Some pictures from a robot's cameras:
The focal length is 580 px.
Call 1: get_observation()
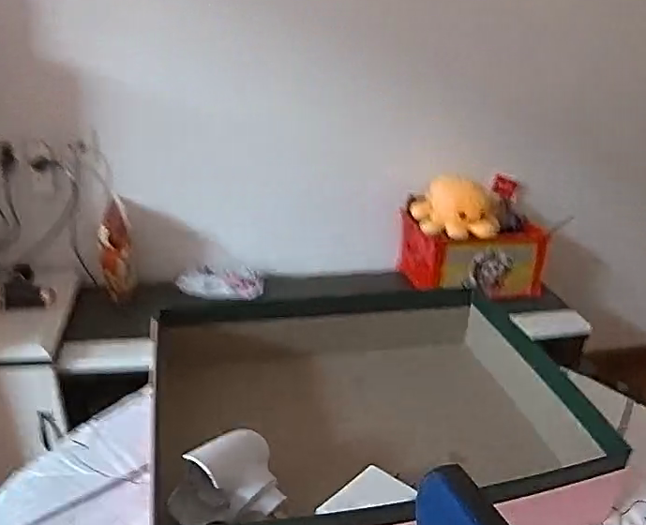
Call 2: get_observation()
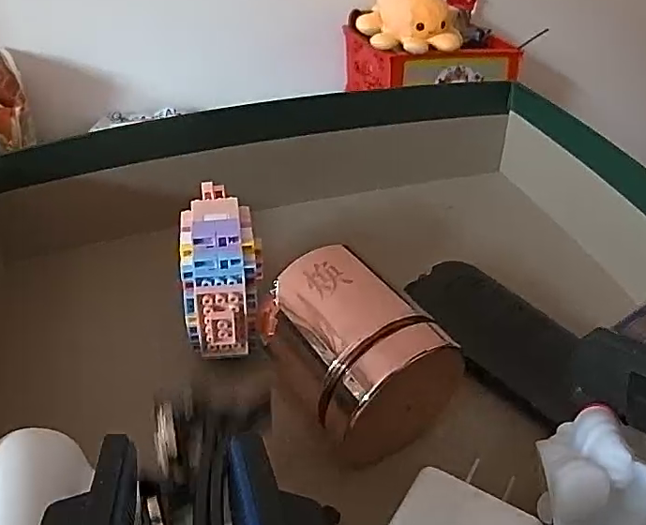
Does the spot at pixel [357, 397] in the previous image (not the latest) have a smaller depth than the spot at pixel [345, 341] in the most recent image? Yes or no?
No.

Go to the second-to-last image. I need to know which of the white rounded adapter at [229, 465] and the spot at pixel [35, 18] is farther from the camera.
spot at pixel [35, 18]

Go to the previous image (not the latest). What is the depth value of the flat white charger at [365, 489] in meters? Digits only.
0.3

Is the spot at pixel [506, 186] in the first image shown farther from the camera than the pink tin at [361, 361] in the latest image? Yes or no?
Yes.

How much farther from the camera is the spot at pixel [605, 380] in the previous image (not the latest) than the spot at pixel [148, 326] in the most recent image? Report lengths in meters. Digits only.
1.5

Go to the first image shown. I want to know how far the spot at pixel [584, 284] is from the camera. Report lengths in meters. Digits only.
1.7

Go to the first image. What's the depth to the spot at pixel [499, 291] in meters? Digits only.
1.3

